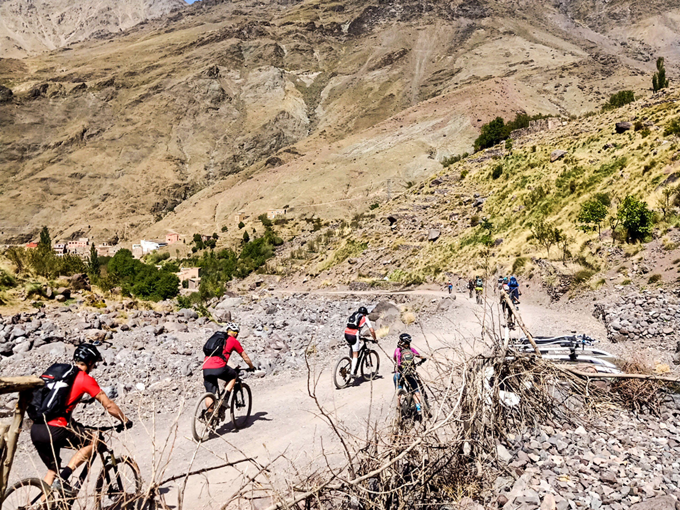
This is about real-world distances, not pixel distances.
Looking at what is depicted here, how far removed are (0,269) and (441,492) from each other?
1585cm

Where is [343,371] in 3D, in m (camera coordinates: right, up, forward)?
(0.08, -2.45, 9.84)

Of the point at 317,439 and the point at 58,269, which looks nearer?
the point at 317,439

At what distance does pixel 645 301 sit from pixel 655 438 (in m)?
9.58

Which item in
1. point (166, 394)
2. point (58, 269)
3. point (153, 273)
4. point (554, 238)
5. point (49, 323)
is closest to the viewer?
point (166, 394)

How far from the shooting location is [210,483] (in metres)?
5.80

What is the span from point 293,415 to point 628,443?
214 inches

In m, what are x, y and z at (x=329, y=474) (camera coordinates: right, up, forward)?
(-0.11, -2.39, 5.08)

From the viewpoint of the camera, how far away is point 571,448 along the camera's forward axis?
5.32 metres

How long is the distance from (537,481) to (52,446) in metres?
4.48

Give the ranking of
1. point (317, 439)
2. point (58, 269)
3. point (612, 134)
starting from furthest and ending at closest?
point (612, 134), point (58, 269), point (317, 439)

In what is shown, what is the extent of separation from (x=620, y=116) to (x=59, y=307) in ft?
133

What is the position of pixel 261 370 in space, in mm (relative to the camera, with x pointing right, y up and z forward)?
(-1947, -2856, 11586)

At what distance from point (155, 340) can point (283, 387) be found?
3.99 metres

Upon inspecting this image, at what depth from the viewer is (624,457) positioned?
498 centimetres

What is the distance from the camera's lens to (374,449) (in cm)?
402

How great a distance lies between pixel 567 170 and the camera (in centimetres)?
3144

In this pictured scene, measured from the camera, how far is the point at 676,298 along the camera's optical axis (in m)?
12.8

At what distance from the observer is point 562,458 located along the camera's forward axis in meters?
5.17

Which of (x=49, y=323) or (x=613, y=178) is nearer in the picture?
(x=49, y=323)

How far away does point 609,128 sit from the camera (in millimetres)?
34906

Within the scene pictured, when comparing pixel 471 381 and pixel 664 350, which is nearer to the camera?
pixel 471 381

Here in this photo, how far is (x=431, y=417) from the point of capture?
507 cm
